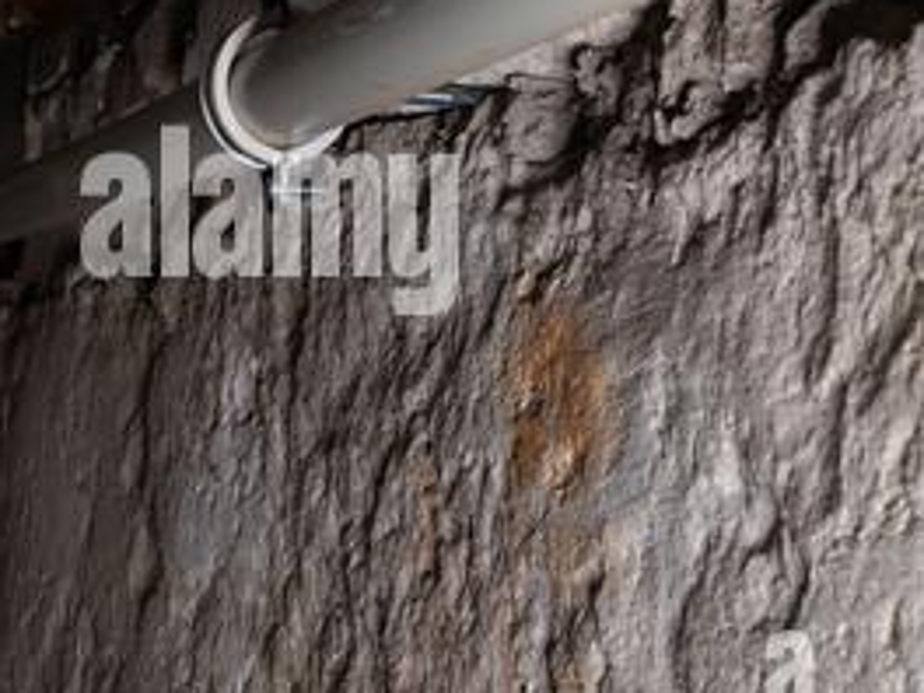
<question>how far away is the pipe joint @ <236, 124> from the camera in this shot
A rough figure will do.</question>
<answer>7 feet</answer>
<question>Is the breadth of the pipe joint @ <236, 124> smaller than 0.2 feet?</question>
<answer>No</answer>
